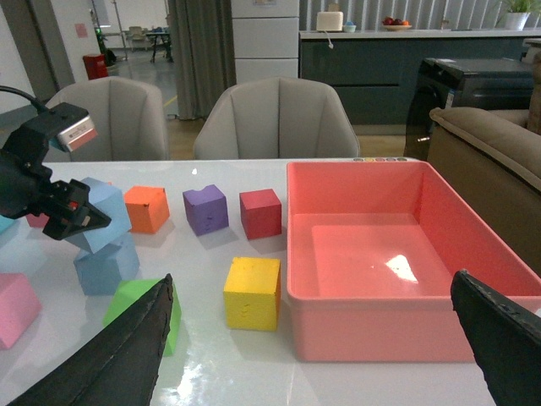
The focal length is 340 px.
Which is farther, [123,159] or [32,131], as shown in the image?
[123,159]

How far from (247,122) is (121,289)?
74.5cm

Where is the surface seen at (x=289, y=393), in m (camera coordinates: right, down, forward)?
(0.019, 0.189, 0.339)

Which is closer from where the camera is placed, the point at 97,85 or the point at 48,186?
the point at 48,186

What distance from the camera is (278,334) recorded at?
1.316 ft

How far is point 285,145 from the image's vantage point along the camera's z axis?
3.447 feet

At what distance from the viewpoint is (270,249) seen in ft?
1.794

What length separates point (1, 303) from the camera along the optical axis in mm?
370

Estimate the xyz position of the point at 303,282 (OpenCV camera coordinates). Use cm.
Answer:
(4.7, 10.7, 47.7)

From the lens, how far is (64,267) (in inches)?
20.28

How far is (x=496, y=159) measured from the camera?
48.20 inches

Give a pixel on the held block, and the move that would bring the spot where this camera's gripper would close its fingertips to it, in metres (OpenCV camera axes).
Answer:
[108,210], offset (-0.208, -0.019, 0.313)

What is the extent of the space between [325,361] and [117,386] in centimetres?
33.7

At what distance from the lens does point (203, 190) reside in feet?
1.938

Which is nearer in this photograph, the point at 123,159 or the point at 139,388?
the point at 139,388

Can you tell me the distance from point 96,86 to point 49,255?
0.671 meters

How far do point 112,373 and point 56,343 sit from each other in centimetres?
41.4

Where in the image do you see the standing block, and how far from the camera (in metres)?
[105,265], 0.434 metres

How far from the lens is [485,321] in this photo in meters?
0.084
